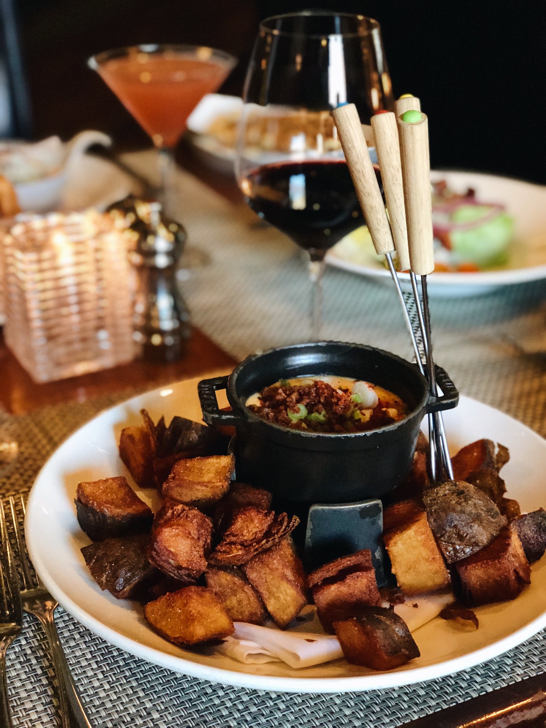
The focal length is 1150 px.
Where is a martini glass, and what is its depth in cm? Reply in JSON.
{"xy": [162, 94], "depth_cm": 104.4}
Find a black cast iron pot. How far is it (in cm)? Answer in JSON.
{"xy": [321, 450], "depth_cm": 55.2}
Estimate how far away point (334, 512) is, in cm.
55.5
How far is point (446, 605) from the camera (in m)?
0.56
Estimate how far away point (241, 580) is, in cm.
55.2
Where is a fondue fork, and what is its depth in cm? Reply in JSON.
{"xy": [384, 234], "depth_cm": 56.6}
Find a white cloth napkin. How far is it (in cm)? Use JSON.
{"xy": [313, 637], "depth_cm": 53.8}
